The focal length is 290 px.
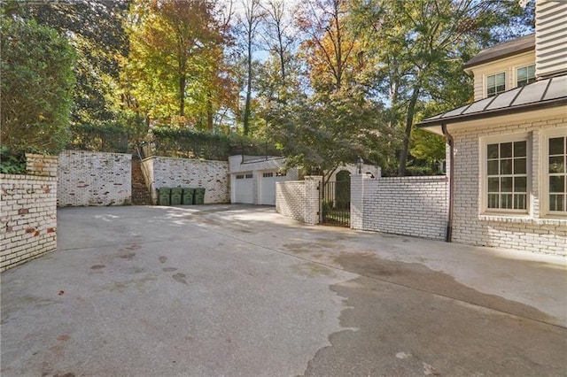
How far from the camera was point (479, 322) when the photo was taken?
9.00ft

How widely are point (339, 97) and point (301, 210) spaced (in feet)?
13.8

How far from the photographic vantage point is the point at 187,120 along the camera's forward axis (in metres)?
20.4

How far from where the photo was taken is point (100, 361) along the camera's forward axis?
81.5 inches

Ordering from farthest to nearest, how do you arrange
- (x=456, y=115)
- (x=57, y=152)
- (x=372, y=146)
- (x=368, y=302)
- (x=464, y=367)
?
(x=372, y=146) > (x=57, y=152) > (x=456, y=115) > (x=368, y=302) > (x=464, y=367)

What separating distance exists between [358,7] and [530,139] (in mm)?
12539

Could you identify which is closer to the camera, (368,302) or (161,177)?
(368,302)

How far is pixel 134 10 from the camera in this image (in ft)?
61.6

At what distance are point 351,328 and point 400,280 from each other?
172 cm

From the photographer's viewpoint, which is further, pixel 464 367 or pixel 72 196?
pixel 72 196

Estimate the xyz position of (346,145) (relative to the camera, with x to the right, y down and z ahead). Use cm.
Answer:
(205, -139, 924)

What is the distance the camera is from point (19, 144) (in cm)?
611

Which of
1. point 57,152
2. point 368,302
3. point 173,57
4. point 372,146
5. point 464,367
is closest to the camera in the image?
point 464,367

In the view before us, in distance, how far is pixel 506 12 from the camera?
13.1 m

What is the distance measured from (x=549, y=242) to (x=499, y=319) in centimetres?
365

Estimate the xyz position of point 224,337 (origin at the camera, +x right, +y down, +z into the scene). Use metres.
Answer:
(-0.50, 1.26, 2.42)

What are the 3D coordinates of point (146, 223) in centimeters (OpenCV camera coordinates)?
(-420, 108, 879)

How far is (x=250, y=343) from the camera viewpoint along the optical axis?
2.34 metres

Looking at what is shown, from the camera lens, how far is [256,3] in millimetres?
22516

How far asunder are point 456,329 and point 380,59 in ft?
50.5

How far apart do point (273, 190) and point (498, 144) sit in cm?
1171

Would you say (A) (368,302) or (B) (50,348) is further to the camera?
(A) (368,302)

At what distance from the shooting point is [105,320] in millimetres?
2676
